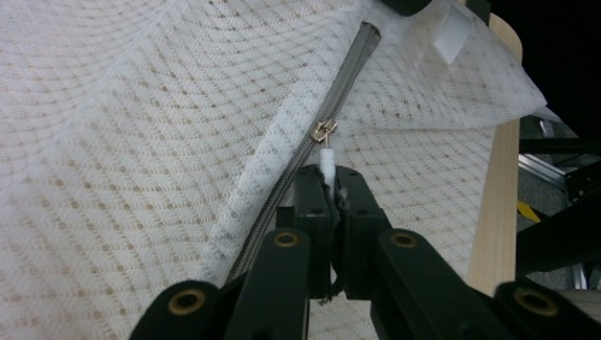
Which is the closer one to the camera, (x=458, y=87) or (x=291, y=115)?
(x=291, y=115)

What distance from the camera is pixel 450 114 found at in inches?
7.43

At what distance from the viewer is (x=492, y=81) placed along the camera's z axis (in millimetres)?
197

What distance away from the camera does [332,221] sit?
0.284 ft

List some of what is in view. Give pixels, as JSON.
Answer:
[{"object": "zipper", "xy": [346, 78]}]

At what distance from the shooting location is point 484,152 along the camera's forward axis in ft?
0.606

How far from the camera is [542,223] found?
35.9 cm

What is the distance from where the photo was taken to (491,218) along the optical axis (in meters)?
0.165

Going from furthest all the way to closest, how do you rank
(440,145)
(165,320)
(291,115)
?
(440,145) > (291,115) > (165,320)

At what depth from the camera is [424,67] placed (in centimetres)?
19.5

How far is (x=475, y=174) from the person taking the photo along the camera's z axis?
0.572 feet

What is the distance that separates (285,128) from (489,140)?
142mm

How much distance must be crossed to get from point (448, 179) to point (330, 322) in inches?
4.10

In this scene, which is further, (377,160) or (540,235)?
(540,235)

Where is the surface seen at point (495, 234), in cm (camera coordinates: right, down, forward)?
(10.3, 3.4, 16.2)

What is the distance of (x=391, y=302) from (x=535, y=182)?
64.24 inches

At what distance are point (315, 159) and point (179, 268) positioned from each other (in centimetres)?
6.9

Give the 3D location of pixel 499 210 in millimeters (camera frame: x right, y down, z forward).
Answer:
(110, 22, 169)
